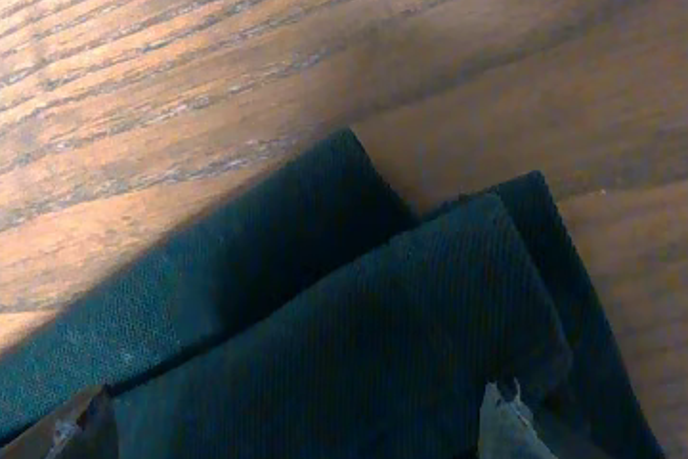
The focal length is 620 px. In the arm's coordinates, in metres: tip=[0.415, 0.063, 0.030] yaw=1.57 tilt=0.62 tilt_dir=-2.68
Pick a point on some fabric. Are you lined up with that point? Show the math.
Fabric: at (297, 341)
Where the gripper would land if lowered vertically: (332, 404)
Error right in the picture: about -0.006 m
Error up in the picture: about 0.012 m
Picture right, in the arm's axes = (cos(yaw), sin(yaw)) = (cos(1.57), sin(1.57)) = (0.001, 1.000)
Picture up, in the arm's axes = (-sin(yaw), cos(yaw)) = (-1.000, 0.001)
Move = error right * picture right + error up * picture up = -0.006 * (0.001, 1.000) + 0.012 * (-1.000, 0.001) = (-0.012, -0.006) m
New position = tip + move = (0.415, 0.063) + (-0.012, -0.006) = (0.403, 0.057) m
Distance to move = sqrt((-0.012)^2 + (-0.006)^2) = 0.013 m
Lined up (within 0.02 m)? 0.013 < 0.02, so yes
